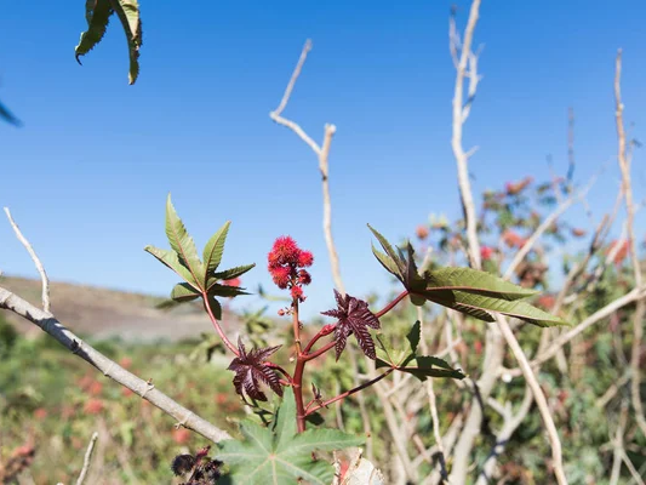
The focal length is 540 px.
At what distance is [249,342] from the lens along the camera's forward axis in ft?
6.04

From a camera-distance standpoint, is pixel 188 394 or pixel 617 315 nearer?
pixel 617 315

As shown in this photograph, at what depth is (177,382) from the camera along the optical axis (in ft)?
18.7

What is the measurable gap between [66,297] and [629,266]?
12853 millimetres

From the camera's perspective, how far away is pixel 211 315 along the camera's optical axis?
0.87 metres

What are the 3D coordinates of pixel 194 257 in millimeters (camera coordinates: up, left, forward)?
(-23, 197, 829)

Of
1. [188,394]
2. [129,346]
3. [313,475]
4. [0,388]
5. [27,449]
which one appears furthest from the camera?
[129,346]

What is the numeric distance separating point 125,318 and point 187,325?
66.8 inches

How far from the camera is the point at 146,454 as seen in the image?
4.37 meters

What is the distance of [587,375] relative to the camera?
3.49 m

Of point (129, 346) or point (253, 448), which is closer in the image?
point (253, 448)

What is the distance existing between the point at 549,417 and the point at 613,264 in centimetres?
340

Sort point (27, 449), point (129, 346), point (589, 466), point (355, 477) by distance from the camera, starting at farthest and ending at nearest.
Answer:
point (129, 346) → point (589, 466) → point (27, 449) → point (355, 477)

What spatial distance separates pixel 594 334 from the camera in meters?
3.83

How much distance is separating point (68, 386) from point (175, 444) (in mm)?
3835

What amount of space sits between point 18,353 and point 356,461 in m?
10.7

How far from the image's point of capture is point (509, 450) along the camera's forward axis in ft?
10.2

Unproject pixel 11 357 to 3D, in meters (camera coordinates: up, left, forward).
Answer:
(-2.05, 5.59, 9.66)

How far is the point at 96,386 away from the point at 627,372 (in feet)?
13.0

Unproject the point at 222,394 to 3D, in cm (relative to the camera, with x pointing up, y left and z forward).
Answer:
(-151, 100, 539)

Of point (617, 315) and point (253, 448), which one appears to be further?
point (617, 315)

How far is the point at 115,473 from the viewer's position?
4.27 meters

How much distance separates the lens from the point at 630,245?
5.12 feet
